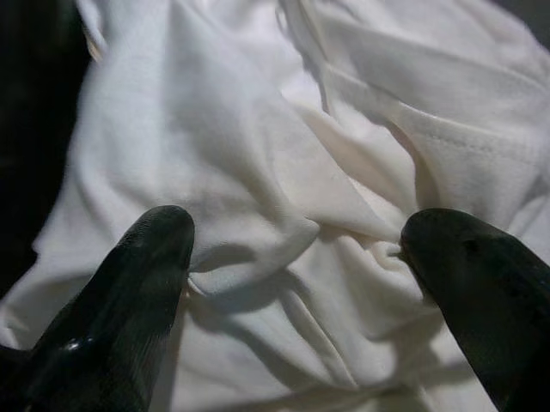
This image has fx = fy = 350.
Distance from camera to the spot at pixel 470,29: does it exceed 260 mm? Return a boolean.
false
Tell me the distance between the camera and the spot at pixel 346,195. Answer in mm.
It's 96 mm away.
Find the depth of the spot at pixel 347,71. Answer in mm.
It's about 115 mm away.
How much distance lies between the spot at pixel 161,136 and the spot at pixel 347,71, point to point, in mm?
I get 65 mm.
